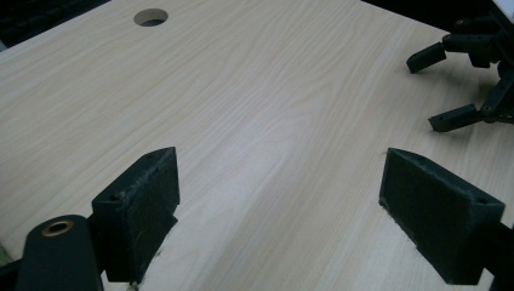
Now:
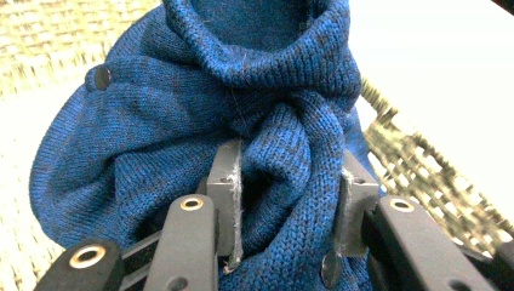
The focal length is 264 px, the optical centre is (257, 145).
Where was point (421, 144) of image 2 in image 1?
out of view
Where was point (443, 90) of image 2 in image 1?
[283, 129]
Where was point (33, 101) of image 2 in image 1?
out of view
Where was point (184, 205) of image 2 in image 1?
on the gripper
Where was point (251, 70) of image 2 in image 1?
out of view
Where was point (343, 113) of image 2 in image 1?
out of view
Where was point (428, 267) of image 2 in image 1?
out of view
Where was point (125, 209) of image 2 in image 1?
out of view
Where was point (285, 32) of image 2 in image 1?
out of view
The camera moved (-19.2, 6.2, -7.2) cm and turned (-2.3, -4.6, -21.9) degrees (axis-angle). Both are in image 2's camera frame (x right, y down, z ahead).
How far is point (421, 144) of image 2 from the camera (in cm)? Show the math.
In image 1: out of view, so can't triangulate
Depth ≈ 14.8 cm
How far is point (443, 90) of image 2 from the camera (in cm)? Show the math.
In image 1: (283, 129)
Lens distortion: small
Without the rotation = (283, 129) rotated by (2.3, 4.6, 21.9) degrees = (310, 133)
Disparity in x = 310 − 443 = -133 px
Pixels from centre = 310 − 257 = 53 px
Depth = (focal length × move right − pixels from centre × move ahead) / disparity = (264 × (-19.2) − 53 × (-7.2)) / (-133) = (-5068.8 − (-381.6)) / (-133) = -4687.2 / (-133) = 35.2 cm
